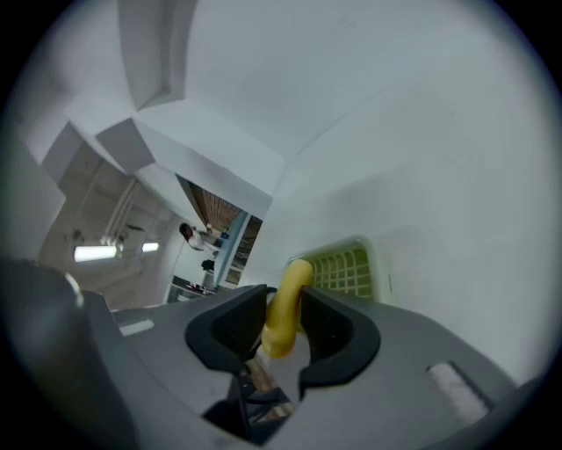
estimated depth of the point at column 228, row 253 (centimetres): 111.5
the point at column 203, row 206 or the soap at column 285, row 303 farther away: point at column 203, row 206
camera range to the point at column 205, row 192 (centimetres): 144.6
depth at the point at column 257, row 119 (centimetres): 41.6
